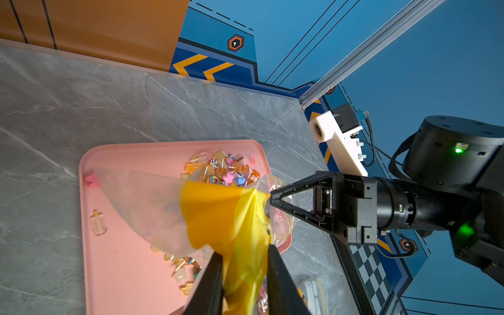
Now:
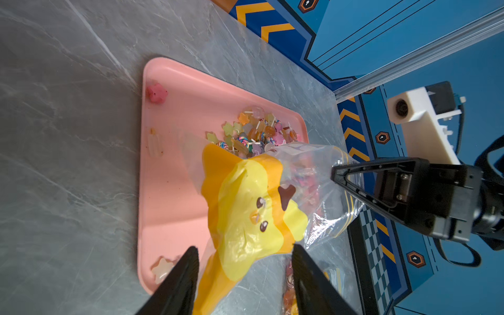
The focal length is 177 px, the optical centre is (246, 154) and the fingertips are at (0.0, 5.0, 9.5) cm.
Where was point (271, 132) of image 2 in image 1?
[221, 171]
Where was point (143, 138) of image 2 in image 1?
[85, 223]
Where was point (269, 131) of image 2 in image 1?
[219, 171]
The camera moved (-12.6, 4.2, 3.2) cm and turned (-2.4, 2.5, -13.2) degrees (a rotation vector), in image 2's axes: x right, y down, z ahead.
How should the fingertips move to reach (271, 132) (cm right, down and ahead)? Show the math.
Match in image 1: (221, 171)
Lens distortion: small
Corrected for the turn = (221, 171) rotated by (2.4, -2.5, 13.2) degrees = (211, 157)
Shift in x = 211 - 271 = -60 px
Pixels from centre = 211 - 246 = -35 px
Depth = (focal length * move right - pixels from centre * move ahead) / shift = (177 * (-12.6) - (-35) * 3.2) / (-60) = (-2230.2 - (-112)) / (-60) = -2118.2 / (-60) = 35.3 cm
Right of the camera ~ 4.9 cm
Down from the camera ~ -4.1 cm
From the fingertips = (right, down, depth) - fingertips = (4.9, -4.1, 35.3) - (0.0, 5.0, 9.5) = (4.9, -9.1, 25.8) cm
Is that point where the fingertips would close? no
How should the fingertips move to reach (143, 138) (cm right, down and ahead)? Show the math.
Match in image 1: (85, 223)
Lens distortion: small
Corrected for the turn = (85, 223) rotated by (2.4, -2.5, 13.2) degrees = (61, 177)
Shift in x = 61 - 143 = -82 px
Pixels from centre = 61 - 246 = -185 px
Depth = (focal length * move right - pixels from centre * move ahead) / shift = (177 * (-12.6) - (-185) * 3.2) / (-82) = (-2230.2 - (-592)) / (-82) = -1638.2 / (-82) = 20.0 cm
Right of the camera = (x - centre x) * depth / focal length = (143 - 246) * 20.0 / 177 = -11.6 cm
Down from the camera = (y - centre y) * depth / focal length = (138 - 154) * 20.0 / 177 = -1.8 cm
From the fingertips = (right, down, depth) - fingertips = (-11.6, -1.8, 20.0) - (0.0, 5.0, 9.5) = (-11.6, -6.8, 10.5) cm
Is that point where the fingertips would close? no
